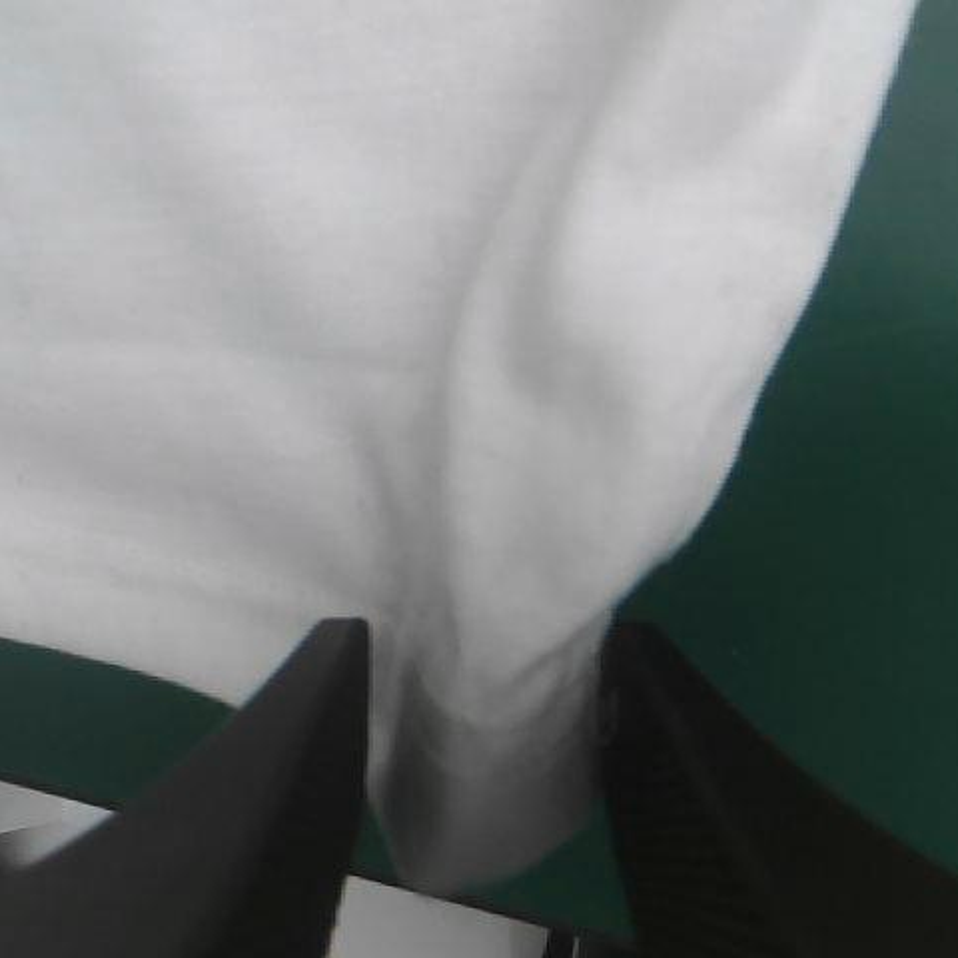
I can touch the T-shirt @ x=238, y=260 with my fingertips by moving 1 inch left, 2 inches up and 1 inch forward.
